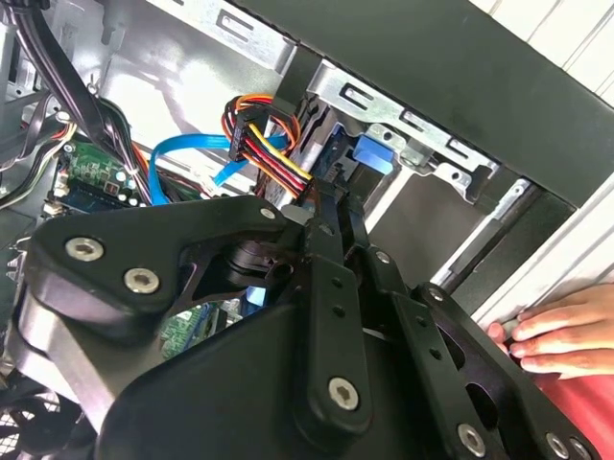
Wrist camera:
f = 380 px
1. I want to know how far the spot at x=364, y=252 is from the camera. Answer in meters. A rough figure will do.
0.13 meters
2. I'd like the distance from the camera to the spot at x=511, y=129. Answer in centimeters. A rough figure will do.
14 centimeters
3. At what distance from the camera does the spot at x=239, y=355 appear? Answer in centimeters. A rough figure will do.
7 centimeters
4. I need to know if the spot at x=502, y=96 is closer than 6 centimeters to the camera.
no
